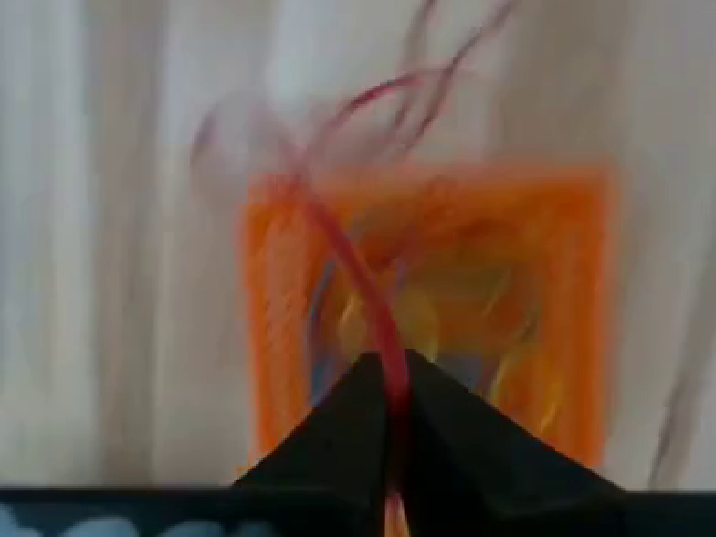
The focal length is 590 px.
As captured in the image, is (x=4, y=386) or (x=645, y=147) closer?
(x=645, y=147)

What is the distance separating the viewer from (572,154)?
230 mm

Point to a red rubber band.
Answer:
(379, 320)

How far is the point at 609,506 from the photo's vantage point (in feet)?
0.127

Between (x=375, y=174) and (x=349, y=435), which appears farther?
(x=375, y=174)

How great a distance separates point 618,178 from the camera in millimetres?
231

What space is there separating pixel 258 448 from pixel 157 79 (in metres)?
0.162

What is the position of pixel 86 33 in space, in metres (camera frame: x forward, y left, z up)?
(0.231, 0.108, 0.093)

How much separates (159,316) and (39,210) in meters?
0.068

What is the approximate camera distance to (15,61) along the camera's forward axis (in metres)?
0.235

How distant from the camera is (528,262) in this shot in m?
0.236

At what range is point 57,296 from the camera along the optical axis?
0.255 meters

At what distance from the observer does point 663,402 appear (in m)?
0.248

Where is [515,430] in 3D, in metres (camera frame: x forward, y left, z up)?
(0.074, -0.020, -0.020)

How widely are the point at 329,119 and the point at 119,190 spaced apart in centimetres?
9.3

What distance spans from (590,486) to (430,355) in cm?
18.5

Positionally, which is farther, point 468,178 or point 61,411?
point 61,411

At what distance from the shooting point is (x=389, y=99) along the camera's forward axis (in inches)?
9.05
